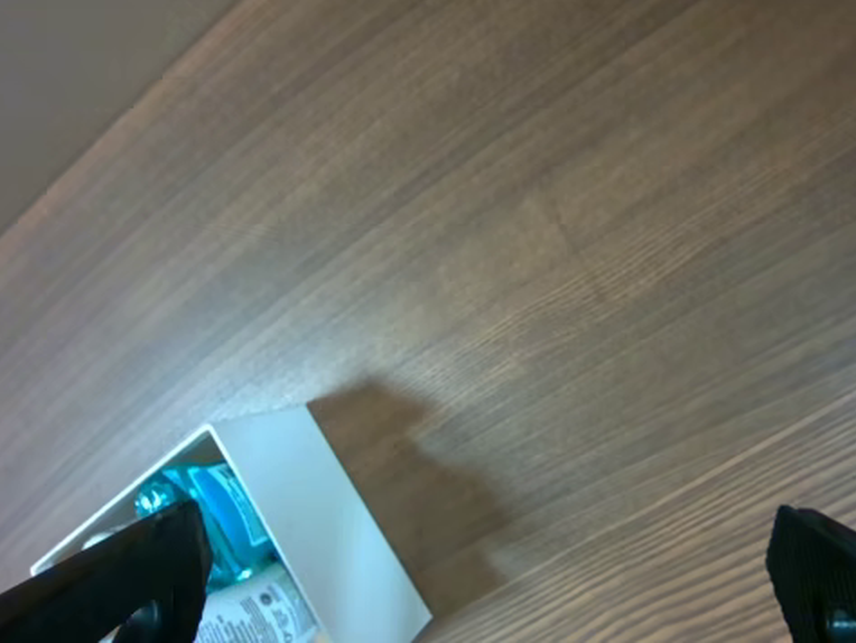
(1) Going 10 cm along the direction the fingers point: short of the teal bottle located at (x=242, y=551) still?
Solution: yep
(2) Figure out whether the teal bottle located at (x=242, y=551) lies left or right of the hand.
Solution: left
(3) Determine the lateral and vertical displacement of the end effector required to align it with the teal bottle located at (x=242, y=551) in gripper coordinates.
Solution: left: 15.6 cm, then down: 19.9 cm
